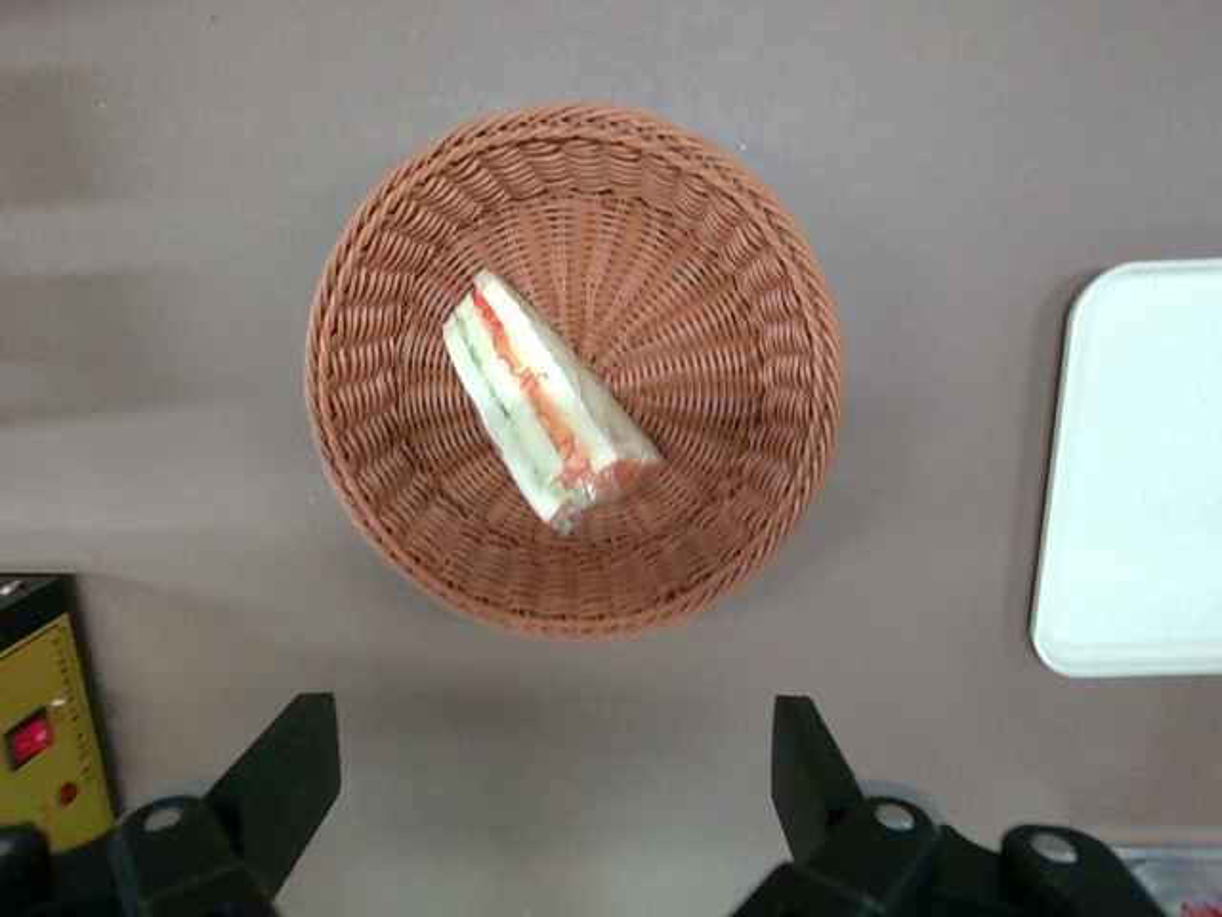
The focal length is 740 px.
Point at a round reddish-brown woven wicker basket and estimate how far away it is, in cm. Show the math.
Position in the image: (575, 161)
Edges: (383, 181), (763, 561)
Apparent size = √((763 − 383)² + (561 − 181)²) = 537 px
Actual size ≈ 28.8 cm
Distance = focal length × actual size / apparent size = 740 × 28.8 / 537 = 39.7 cm
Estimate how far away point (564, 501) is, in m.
0.340
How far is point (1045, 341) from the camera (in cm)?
44.2
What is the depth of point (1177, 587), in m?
0.481
